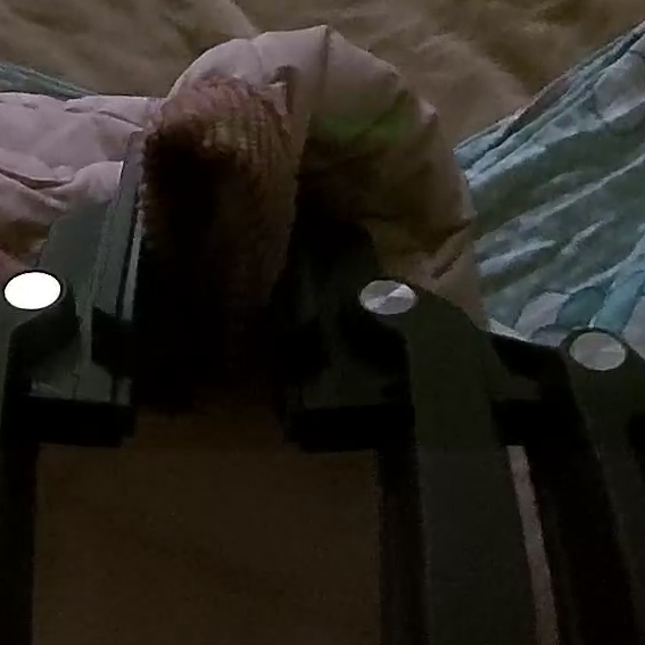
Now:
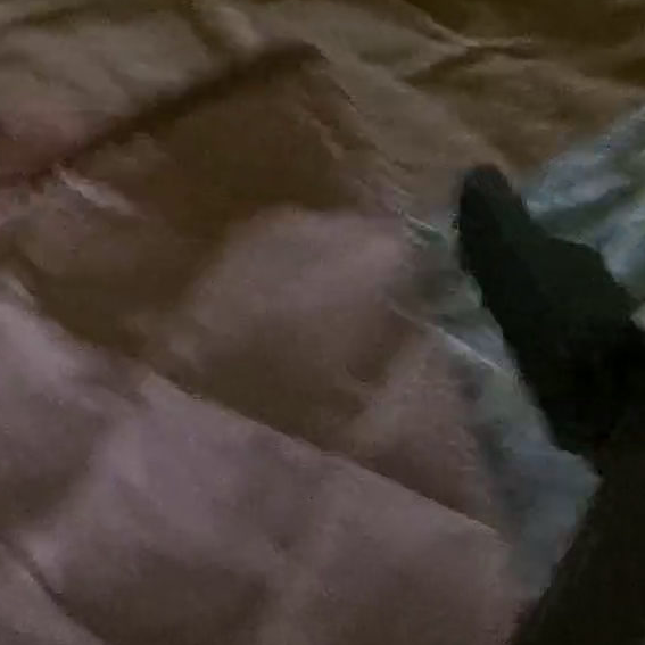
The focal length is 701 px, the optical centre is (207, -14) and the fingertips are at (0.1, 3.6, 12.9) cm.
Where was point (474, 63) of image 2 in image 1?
out of view
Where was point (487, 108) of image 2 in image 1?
[472, 8]
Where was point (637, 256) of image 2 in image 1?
out of view
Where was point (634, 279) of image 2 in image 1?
out of view
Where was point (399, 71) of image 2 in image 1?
out of view
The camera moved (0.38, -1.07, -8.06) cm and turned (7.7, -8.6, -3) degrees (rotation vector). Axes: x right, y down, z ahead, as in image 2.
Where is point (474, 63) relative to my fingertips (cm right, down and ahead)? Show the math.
In image 1: out of view, so can't triangulate
Depth ~ 34.8 cm
Right of the camera ~ 14.1 cm
Down from the camera ~ 4.0 cm
Offset = (right, down, depth) - fingertips = (14.1, 4.0, 34.8) - (0.1, 3.6, 12.9) = (14.0, 0.4, 21.9) cm
Between the fingers? no
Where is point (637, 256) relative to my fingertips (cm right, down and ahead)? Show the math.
In image 1: out of view, so can't triangulate
Depth ~ 20.7 cm
Right of the camera ~ 15.8 cm
Down from the camera ~ 9.9 cm
Offset = (right, down, depth) - fingertips = (15.8, 9.9, 20.7) - (0.1, 3.6, 12.9) = (15.7, 6.3, 7.8) cm
Between the fingers? no
